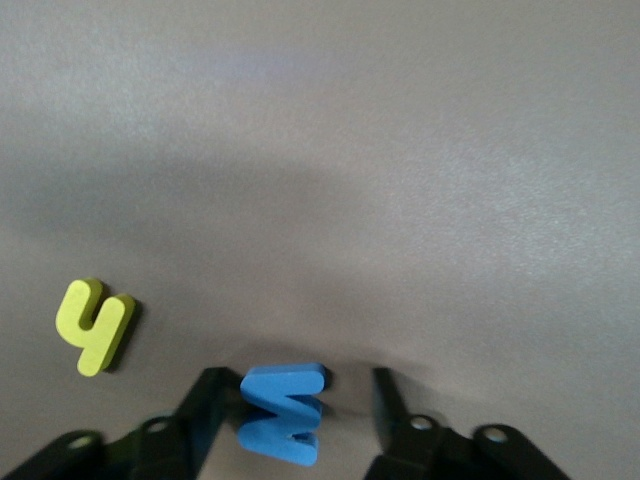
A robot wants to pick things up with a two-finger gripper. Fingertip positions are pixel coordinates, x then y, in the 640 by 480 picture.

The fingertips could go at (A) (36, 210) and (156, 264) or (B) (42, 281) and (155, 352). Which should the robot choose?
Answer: B

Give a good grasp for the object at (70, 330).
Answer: [[42, 297], [149, 348]]

